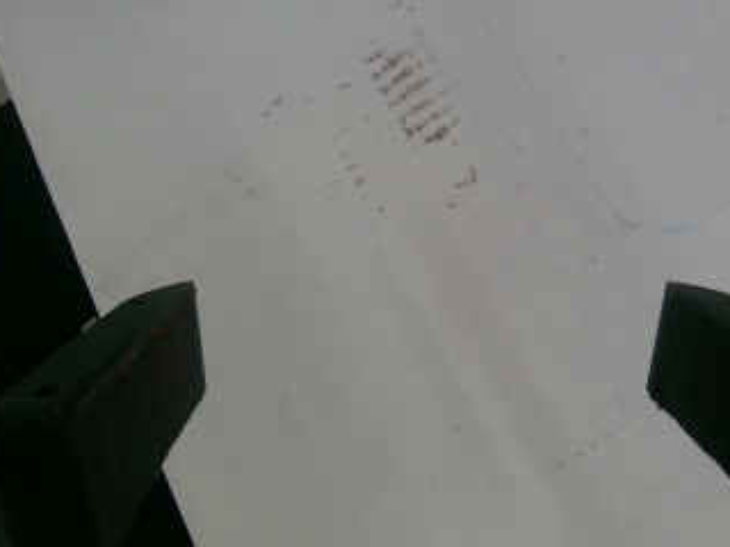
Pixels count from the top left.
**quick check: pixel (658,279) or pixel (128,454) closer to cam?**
Pixel (128,454)

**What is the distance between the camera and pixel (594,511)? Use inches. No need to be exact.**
About 10 inches

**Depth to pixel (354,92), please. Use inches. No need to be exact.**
About 12 inches

